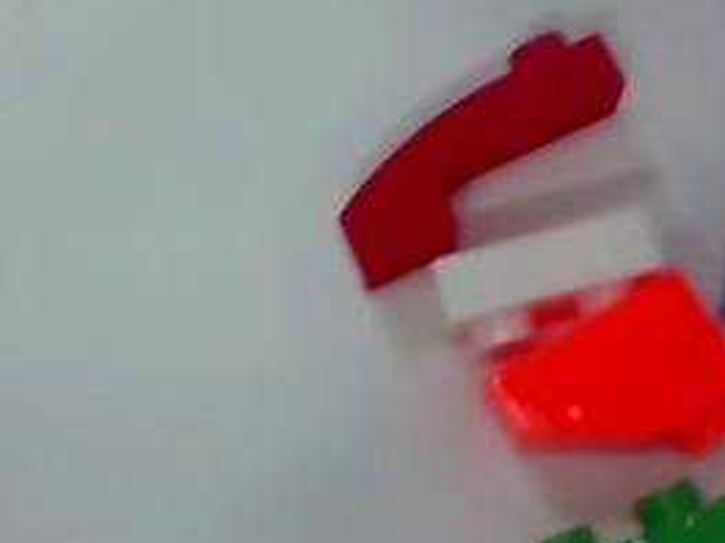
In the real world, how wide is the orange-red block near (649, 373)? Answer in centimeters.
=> 2.0
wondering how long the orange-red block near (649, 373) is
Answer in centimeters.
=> 3.0
